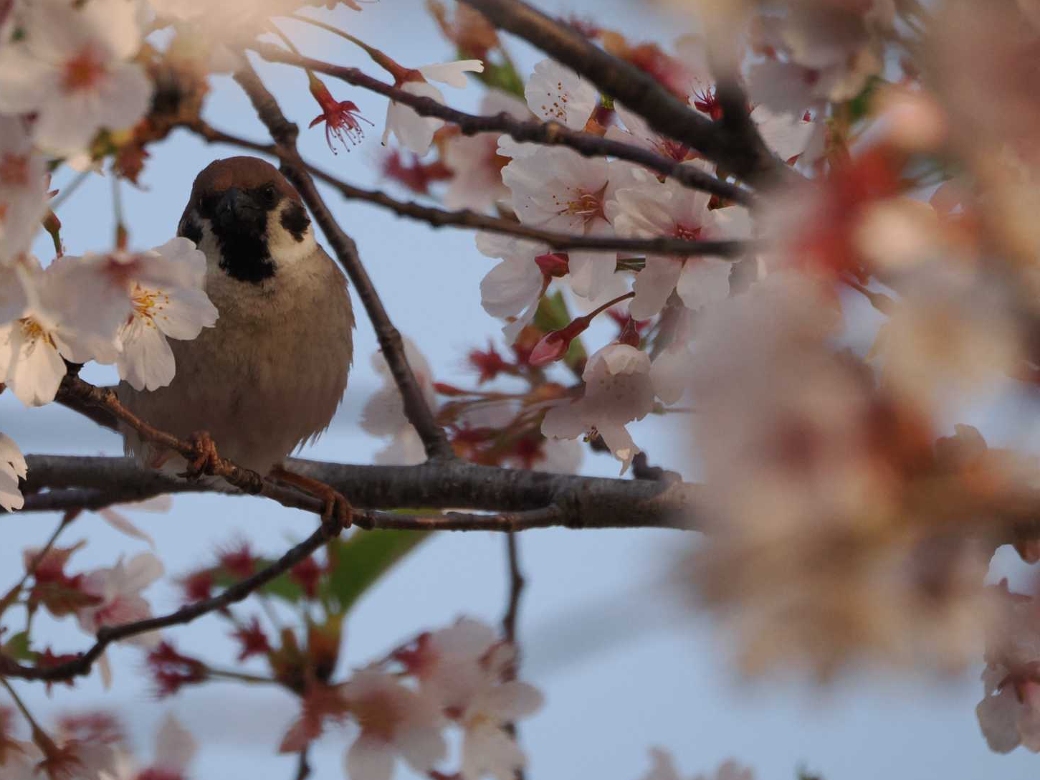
In this image, the depth of the sparrow perched on branch is roughly 614 mm.
